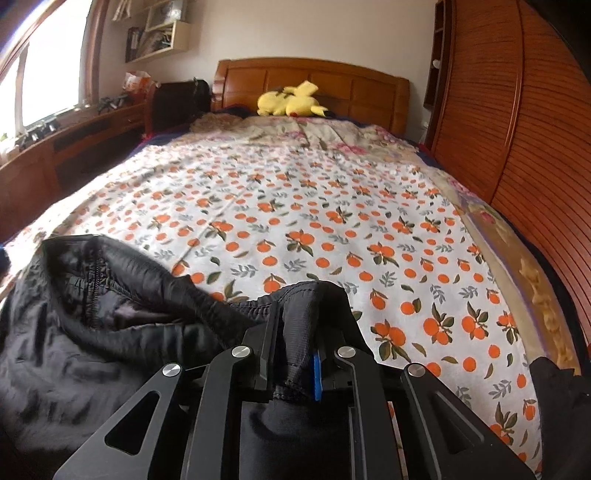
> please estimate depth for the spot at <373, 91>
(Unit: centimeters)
I'd estimate 127.3 centimetres.
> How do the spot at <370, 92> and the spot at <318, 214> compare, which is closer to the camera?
The spot at <318, 214>.
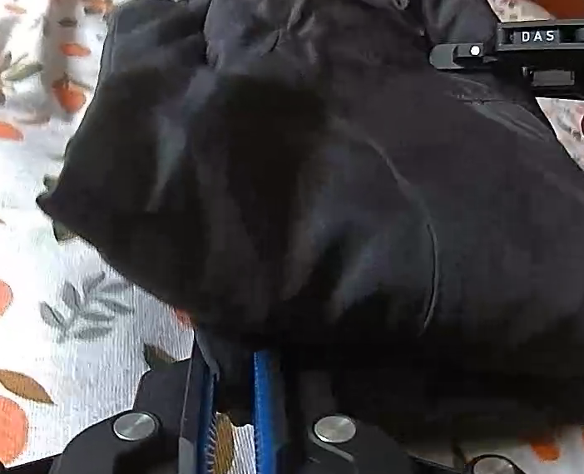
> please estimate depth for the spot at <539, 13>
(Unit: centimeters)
I'd estimate 102.2 centimetres.
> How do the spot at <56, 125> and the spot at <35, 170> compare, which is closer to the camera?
The spot at <35, 170>.
